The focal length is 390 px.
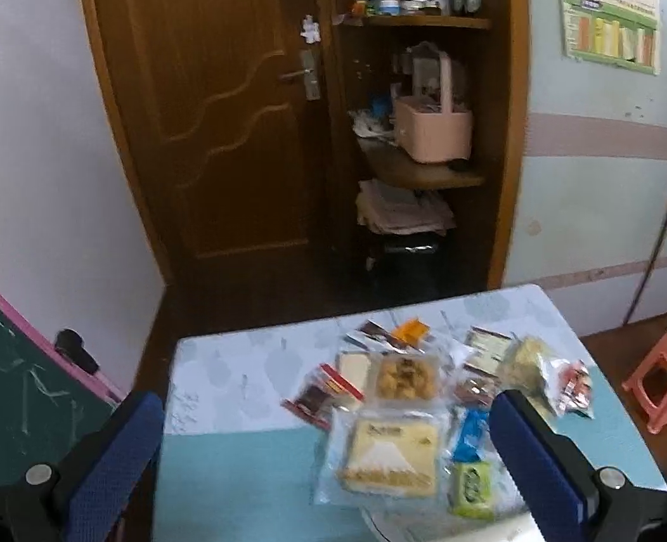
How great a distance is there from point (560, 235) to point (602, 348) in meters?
0.653

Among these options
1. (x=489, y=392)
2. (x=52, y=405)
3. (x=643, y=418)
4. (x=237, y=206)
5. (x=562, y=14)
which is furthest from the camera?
(x=237, y=206)

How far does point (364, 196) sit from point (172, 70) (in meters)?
0.872

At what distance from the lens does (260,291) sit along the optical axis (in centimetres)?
175.3

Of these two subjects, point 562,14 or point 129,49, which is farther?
point 129,49

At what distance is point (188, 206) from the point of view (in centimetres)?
155.7

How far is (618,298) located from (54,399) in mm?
1777

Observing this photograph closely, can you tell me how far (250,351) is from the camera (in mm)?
606

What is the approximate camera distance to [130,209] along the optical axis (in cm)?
143.2

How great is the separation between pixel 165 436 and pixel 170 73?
1271mm

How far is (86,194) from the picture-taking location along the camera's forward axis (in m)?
1.113

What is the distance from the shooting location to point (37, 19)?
2.386 feet

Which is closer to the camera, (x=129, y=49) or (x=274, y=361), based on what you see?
(x=274, y=361)

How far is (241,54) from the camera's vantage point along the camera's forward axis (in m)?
1.220

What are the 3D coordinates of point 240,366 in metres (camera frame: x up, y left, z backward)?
(-0.148, 0.144, -0.581)

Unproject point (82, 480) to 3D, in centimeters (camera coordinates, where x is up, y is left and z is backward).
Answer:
(-4.3, 5.1, -5.9)

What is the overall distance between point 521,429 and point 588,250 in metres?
1.282

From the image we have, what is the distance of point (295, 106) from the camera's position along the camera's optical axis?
136.2 cm

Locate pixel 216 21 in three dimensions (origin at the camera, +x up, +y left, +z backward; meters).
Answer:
(0.888, 0.405, -1.132)

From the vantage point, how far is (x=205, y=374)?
1.873ft

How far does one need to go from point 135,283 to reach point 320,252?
815 millimetres

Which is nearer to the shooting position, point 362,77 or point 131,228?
point 362,77

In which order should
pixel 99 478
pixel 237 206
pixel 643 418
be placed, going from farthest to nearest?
pixel 237 206
pixel 643 418
pixel 99 478
